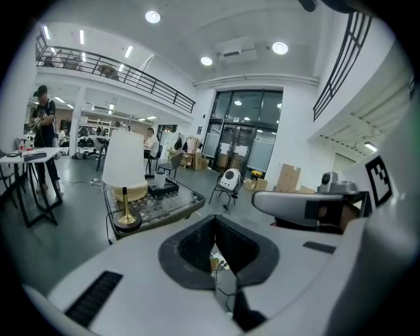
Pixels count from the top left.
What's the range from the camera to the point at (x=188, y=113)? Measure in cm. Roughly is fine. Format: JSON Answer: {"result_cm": 518}
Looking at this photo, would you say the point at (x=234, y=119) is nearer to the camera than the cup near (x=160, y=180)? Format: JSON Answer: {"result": false}
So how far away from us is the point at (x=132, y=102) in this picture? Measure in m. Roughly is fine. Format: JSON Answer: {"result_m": 3.14}
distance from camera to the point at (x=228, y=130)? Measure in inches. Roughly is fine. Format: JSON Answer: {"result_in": 189}
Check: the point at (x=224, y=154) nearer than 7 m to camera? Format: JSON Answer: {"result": true}
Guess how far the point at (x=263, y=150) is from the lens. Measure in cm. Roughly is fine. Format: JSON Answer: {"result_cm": 400}
